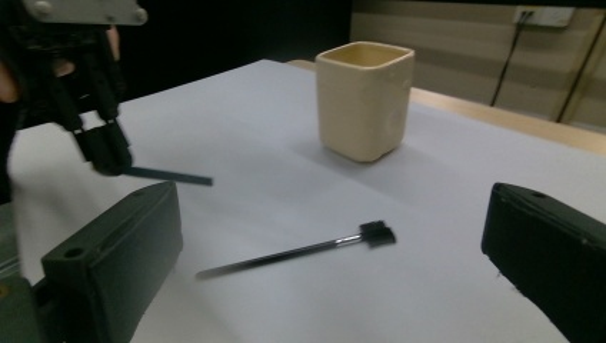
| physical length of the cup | 140 millimetres |
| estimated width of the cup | 96 millimetres |
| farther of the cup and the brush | The cup |
